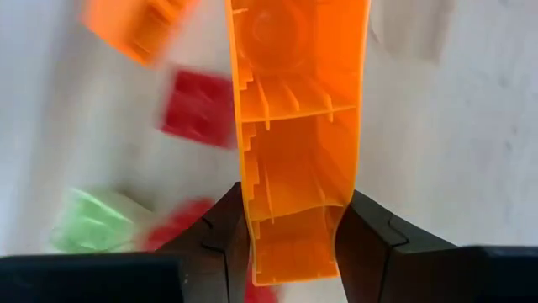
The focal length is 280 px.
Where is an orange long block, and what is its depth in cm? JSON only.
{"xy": [298, 38], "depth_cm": 11.0}
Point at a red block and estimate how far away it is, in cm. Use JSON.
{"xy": [198, 114], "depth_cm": 12.1}
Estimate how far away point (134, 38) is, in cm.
13.2
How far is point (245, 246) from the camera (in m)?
0.084
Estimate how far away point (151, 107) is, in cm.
14.6
